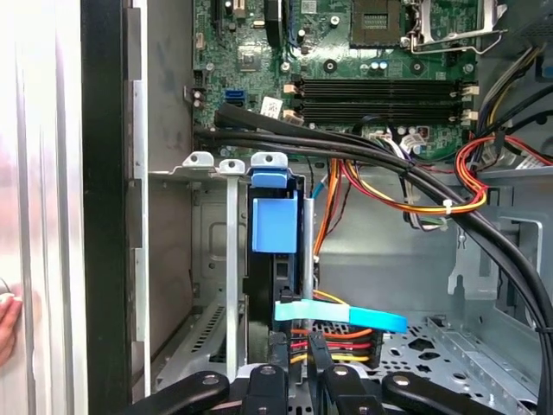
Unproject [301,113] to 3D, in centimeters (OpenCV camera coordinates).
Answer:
(2.1, -8.4, 29.4)

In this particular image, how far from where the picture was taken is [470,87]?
277mm

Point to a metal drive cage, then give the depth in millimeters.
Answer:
[232,226], 169 millimeters

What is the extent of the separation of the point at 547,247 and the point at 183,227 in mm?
261

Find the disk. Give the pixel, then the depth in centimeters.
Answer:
(275, 220), 16.5 centimeters

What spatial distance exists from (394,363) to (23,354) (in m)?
0.354

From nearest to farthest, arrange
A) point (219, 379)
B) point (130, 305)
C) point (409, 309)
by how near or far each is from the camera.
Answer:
point (219, 379), point (130, 305), point (409, 309)

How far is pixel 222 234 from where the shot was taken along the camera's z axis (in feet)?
1.061

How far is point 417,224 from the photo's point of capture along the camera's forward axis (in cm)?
26.6

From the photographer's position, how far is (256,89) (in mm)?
300

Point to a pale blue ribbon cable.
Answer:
(341, 314)

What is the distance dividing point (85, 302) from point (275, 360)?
0.090m

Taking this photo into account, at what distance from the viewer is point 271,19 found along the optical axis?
237 millimetres

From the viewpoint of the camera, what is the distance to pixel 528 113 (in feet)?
0.982

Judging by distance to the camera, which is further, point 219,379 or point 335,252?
point 335,252

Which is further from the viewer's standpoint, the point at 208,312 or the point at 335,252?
the point at 335,252

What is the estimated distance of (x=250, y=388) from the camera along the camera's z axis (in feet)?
0.333

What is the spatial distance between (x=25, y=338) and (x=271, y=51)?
36.6cm

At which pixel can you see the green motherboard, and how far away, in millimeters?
(380, 52), 296 millimeters

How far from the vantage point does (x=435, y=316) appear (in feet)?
1.064

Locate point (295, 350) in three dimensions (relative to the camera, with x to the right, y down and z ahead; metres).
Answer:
(0.010, 0.069, 0.170)
